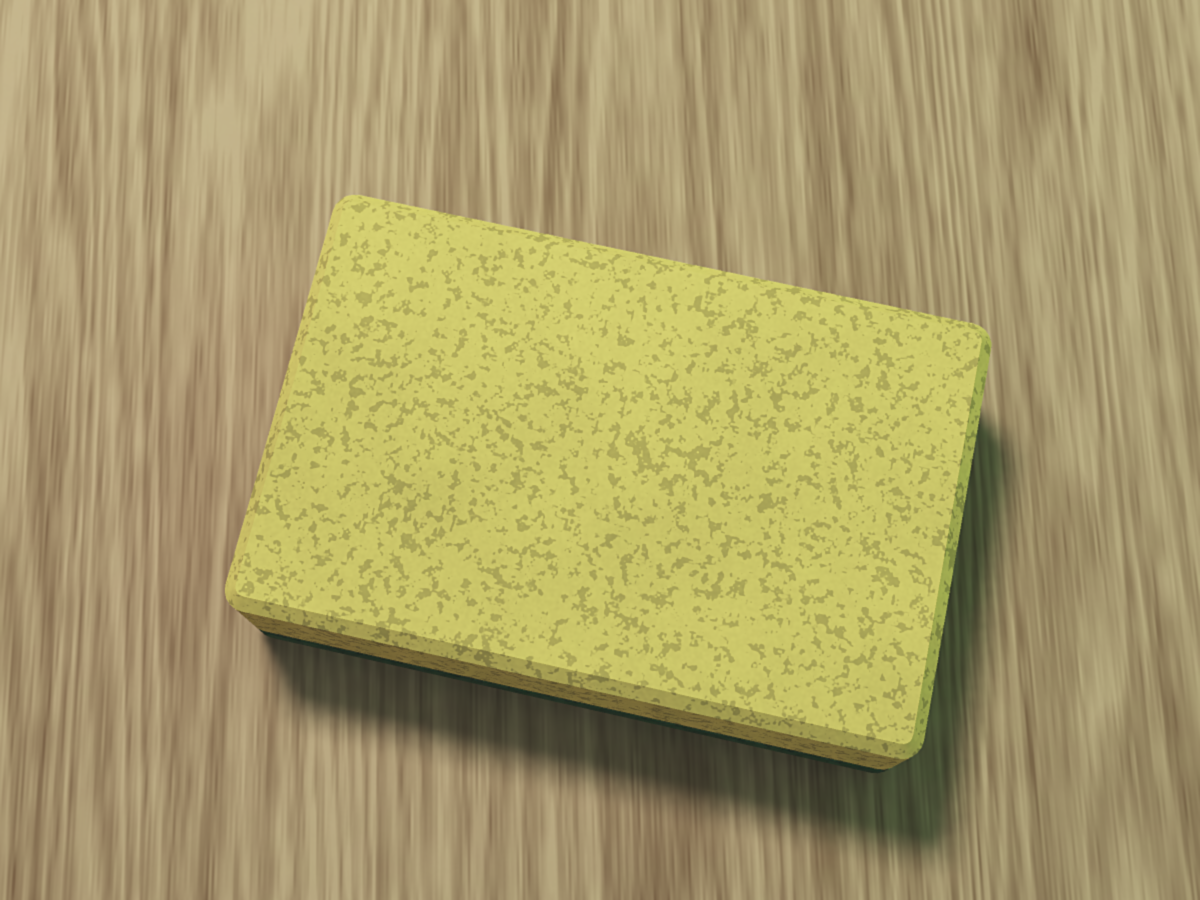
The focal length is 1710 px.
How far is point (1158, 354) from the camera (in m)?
0.297
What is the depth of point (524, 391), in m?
0.266
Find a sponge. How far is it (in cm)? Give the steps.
Pixel: (617, 483)
Endpoints: (275, 412), (955, 555)
Size in pixels = √((955 − 275)² + (555 − 412)²) = 695 px
True size ≈ 10.7 cm
Distance = focal length × true size ÷ size in pixels = 1710 × 10.7 ÷ 695 = 26.3 cm
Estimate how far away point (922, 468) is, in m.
0.262
